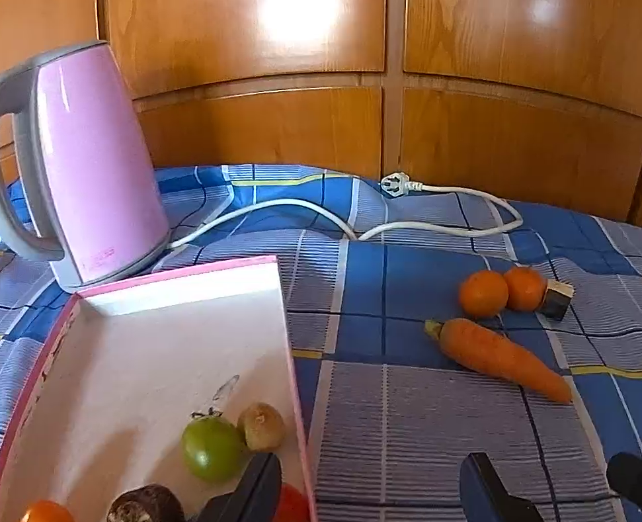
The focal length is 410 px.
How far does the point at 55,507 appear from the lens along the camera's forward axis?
143mm

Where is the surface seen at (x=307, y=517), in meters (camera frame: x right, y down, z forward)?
(-0.008, 0.107, 0.148)

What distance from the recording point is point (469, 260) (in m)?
0.359

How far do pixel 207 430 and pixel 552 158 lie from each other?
1.713 feet

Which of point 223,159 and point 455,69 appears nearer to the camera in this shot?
point 455,69

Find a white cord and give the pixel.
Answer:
(440, 227)

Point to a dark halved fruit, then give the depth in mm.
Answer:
(141, 517), 141 mm

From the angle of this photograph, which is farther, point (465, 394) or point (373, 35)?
point (373, 35)

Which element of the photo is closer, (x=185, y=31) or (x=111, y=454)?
(x=111, y=454)

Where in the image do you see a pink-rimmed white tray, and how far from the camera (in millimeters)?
(173,354), 270 millimeters

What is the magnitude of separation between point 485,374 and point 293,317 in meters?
0.145

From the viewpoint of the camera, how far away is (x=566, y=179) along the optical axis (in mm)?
488

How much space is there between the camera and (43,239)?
308 millimetres

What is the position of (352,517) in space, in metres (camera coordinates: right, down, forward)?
(0.013, 0.119, 0.163)

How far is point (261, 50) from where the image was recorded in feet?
1.501

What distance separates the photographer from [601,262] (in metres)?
0.376

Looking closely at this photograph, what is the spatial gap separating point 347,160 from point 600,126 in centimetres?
35.1

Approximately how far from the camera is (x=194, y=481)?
18.1cm

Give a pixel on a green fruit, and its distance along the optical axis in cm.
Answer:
(211, 449), 17.0 cm

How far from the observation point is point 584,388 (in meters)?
0.228

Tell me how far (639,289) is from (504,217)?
0.172 m

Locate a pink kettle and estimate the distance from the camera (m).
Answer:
(87, 155), 0.314 m

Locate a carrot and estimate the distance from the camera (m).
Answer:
(504, 358), 0.231 m
